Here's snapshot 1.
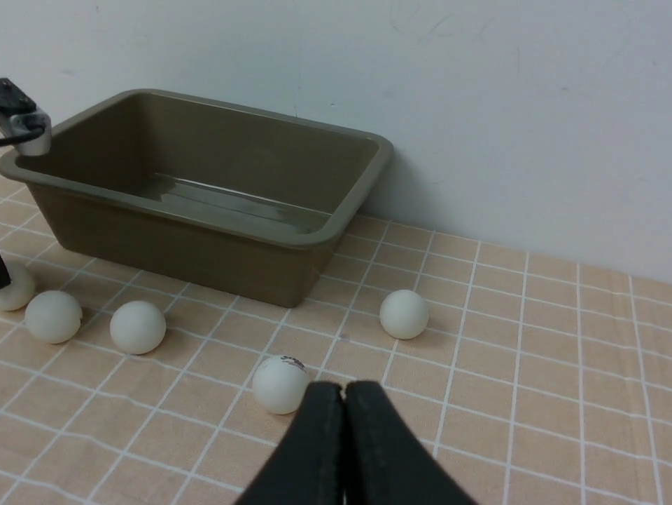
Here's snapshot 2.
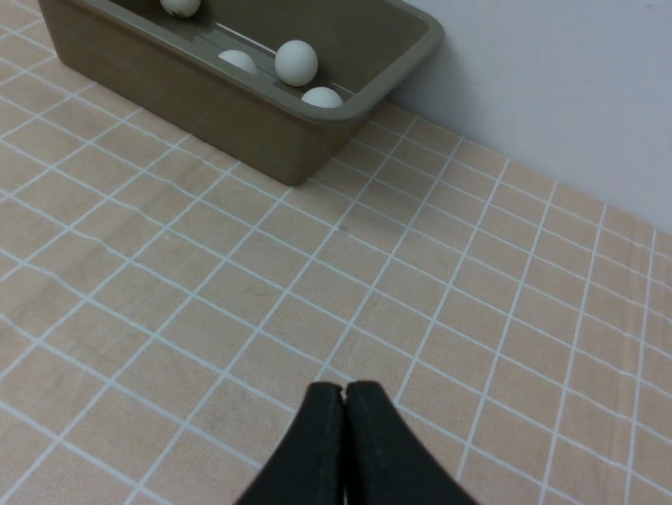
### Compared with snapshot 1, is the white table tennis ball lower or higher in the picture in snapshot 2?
higher

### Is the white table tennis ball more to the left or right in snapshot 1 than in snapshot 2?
right

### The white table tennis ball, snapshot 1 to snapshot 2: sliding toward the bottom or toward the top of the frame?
toward the top

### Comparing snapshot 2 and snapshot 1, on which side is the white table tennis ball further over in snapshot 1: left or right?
right

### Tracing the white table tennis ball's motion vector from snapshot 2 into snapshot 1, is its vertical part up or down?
down

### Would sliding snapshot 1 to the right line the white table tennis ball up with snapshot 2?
no

